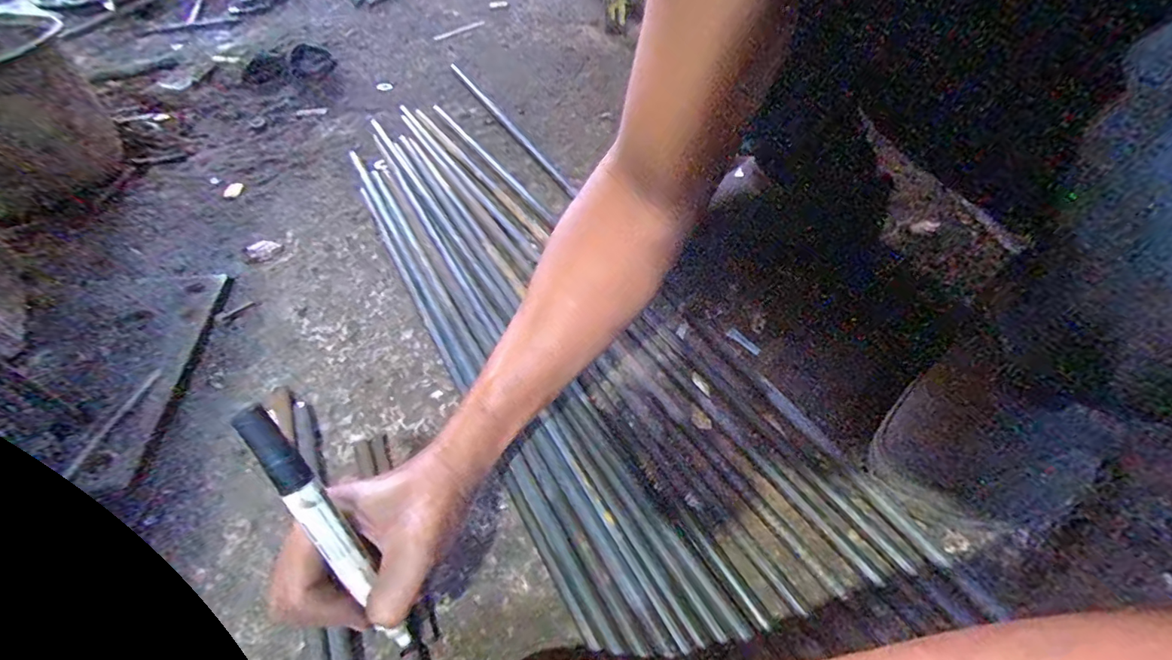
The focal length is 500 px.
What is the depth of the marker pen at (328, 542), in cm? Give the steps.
Edges: (245, 408), (409, 650)
Physical span across the line of sight ≈ 14.6 cm
Span in the image = √((409 - 245)² + (650 - 408)²) = 292 px
Depth = focal length × physical span / span in the image = 500 × 14.6 / 292 = 25.0 cm
